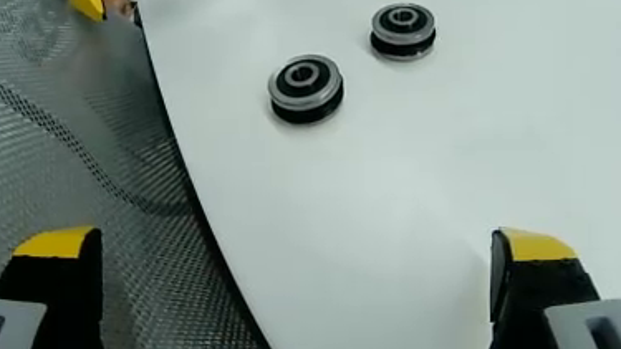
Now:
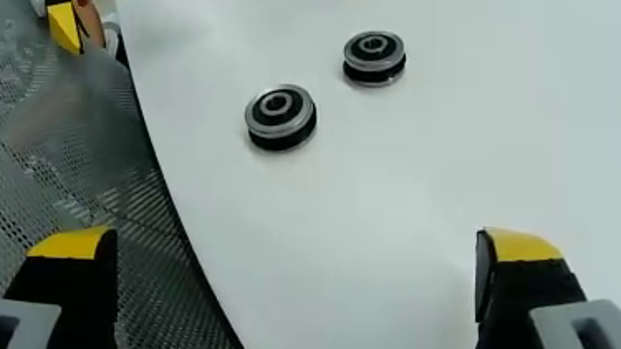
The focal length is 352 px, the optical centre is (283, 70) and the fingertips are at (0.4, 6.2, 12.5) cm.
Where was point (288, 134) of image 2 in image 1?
[313, 107]
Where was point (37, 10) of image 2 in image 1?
out of view
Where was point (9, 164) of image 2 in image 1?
[23, 128]
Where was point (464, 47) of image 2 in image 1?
[492, 25]
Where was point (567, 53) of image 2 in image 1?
[593, 40]
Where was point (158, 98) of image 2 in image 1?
[175, 66]
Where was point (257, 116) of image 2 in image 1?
[281, 86]
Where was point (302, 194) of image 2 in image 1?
[323, 171]
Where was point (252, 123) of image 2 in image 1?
[276, 93]
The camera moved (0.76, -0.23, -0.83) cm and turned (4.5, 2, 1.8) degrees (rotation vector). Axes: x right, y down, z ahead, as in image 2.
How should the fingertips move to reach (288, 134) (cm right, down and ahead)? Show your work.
In image 1: (313, 107)
Lens distortion: small
Without the rotation = (313, 107) rotated by (-4.5, -2, -1.8) degrees = (303, 134)
Shift in x = 303 − 288 = 15 px
Pixels from centre = 303 − 283 = 20 px
Depth = (focal length × move right − pixels from centre × move ahead) ÷ shift = (352 × 0.76 − 20 × (-0.83)) ÷ 15 = (267.52 − (-16.6)) ÷ 15 = 284.12 ÷ 15 = 18.9 cm
Right of the camera = (x − centre x) × depth ÷ focal length = (288 − 283) × 18.9 ÷ 352 = 0.3 cm
Down from the camera = (y − centre y) × depth ÷ focal length = (134 − 70) × 18.9 ÷ 352 = 3.4 cm
From the fingertips = (right, down, depth) − fingertips = (0.3, 3.4, 18.9) − (0.4, 6.2, 12.5) = (-0.1, -2.8, 6.4) cm
Would the fingertips close on that exact spot? no
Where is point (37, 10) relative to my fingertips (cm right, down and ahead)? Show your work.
In image 1: out of view, so can't triangulate
Depth by eye ≈ 23.1 cm
Right of the camera ≈ -20.0 cm
Down from the camera ≈ -4.9 cm
From the fingertips = (right, down, depth) − fingertips = (-20.0, -4.9, 23.1) − (0.4, 6.2, 12.5) = (-20.4, -11.1, 10.6) cm
Would the fingertips close on that exact spot? no
